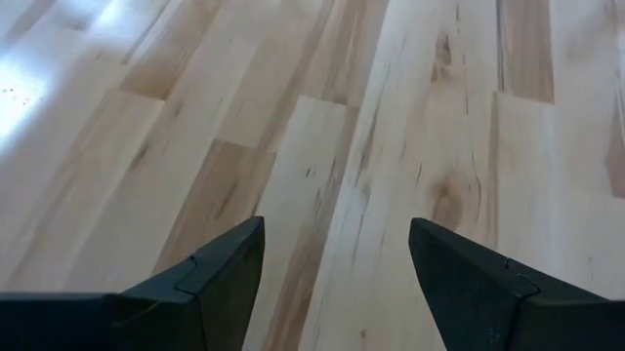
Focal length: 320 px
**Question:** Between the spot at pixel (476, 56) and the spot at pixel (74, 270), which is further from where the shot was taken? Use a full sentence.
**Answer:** In this photo, of the spot at pixel (74, 270) and the spot at pixel (476, 56), the more distant one is the spot at pixel (476, 56).

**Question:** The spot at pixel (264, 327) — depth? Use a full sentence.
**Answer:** In this image, the depth of the spot at pixel (264, 327) is roughly 6.4 inches.

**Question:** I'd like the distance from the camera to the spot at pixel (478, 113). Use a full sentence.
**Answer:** Along the camera's viewing axis, the spot at pixel (478, 113) is 8.7 inches out.

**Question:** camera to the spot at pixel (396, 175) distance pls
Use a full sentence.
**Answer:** In camera coordinates, the spot at pixel (396, 175) has a depth of 7.9 inches.

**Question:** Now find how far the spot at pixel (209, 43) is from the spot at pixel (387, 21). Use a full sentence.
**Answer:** The distance of the spot at pixel (387, 21) from the spot at pixel (209, 43) is about 5.7 inches.

